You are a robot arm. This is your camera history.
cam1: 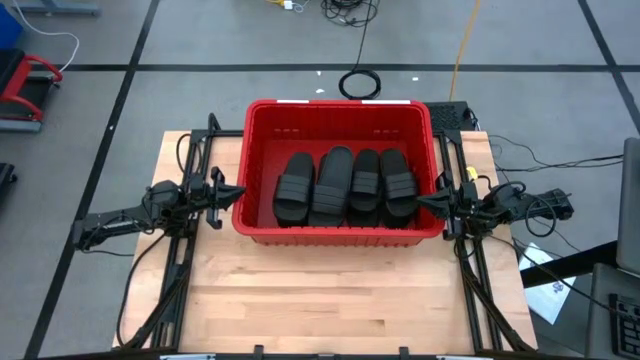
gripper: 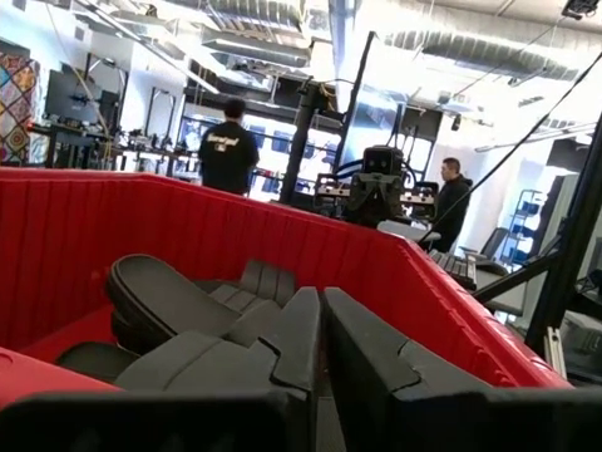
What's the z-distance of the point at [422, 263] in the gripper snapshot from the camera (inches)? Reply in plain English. The camera is 17.4 inches from the point at [422, 263] in the gripper snapshot.
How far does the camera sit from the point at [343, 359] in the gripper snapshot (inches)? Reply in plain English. That's 3.3 inches.
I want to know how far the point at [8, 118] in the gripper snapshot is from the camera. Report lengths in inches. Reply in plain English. Roughly 218.5 inches from the viewpoint.
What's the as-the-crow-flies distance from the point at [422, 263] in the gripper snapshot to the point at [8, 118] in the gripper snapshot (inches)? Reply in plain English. 270.5 inches or so.
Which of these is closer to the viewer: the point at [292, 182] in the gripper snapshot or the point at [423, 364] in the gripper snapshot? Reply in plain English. That would be the point at [423, 364] in the gripper snapshot.
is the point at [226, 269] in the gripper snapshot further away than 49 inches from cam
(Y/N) N.
